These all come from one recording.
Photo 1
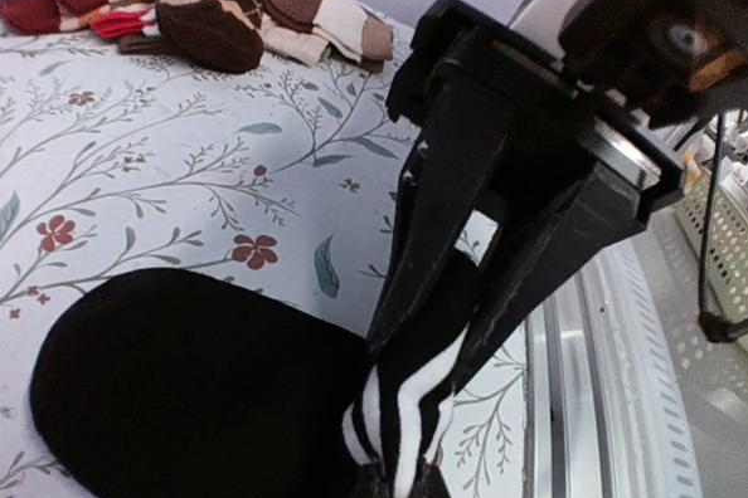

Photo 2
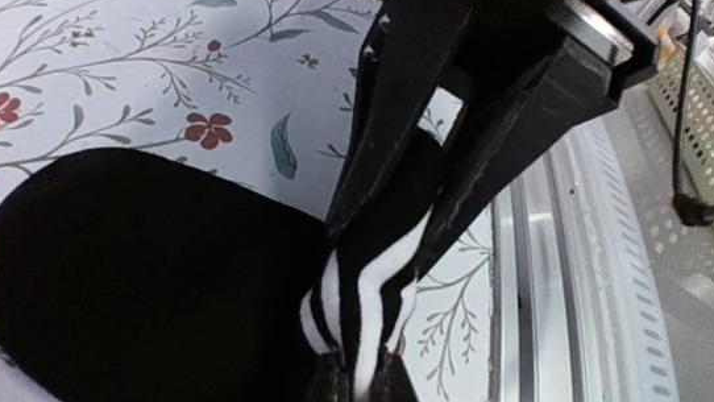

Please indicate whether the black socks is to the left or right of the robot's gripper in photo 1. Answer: Left
